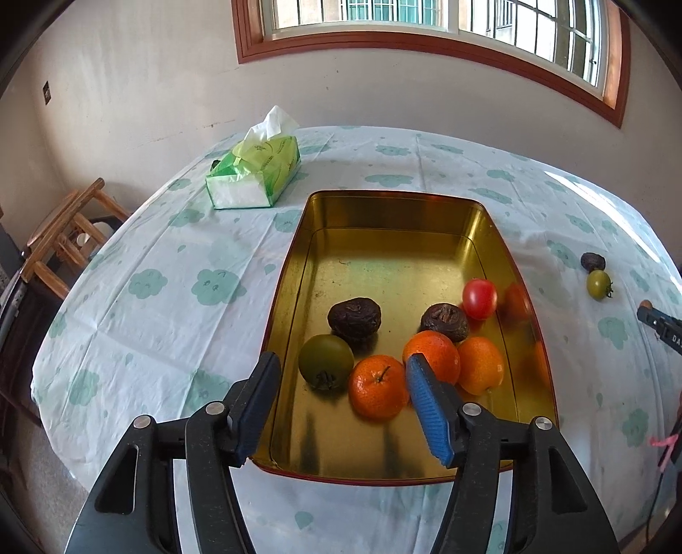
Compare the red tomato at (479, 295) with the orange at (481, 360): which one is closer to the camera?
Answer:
The orange.
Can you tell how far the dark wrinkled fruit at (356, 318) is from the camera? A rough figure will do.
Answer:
Around 17 cm.
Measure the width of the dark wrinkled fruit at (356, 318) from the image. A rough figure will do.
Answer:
Around 4 cm.
